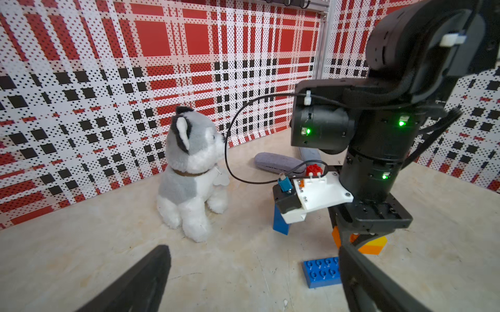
Q: Find the stuffed dog in the camera frame (x forward, y left, z up) and report its coordinates in inches.
A: (13.2, 4.4, -2.1)
